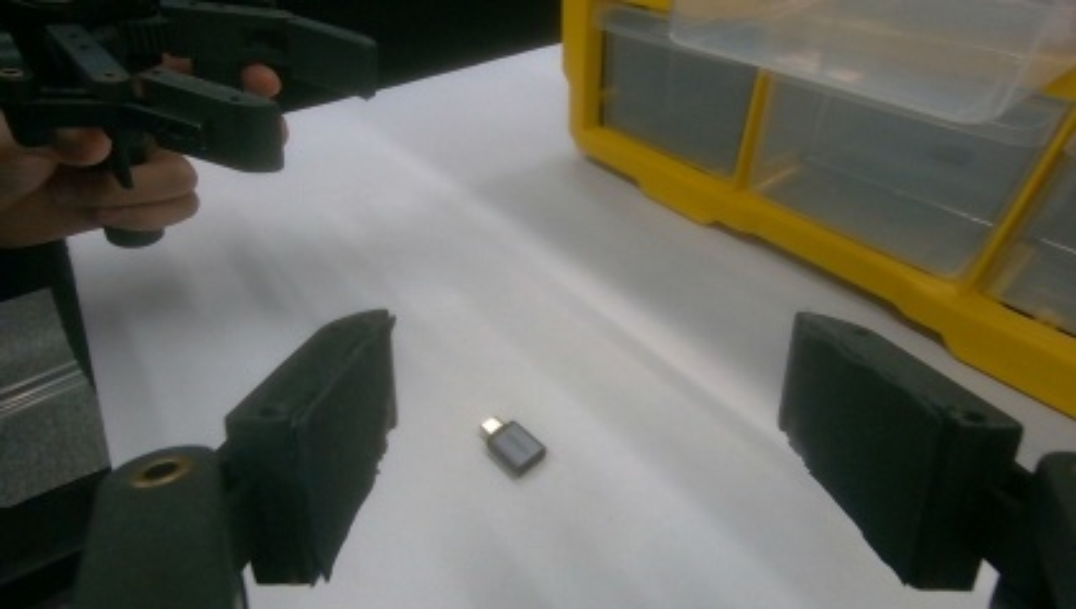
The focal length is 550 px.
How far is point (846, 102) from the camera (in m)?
0.253
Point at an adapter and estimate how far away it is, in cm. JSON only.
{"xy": [516, 445], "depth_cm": 20.5}
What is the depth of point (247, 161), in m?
0.172
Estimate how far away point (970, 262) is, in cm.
23.6
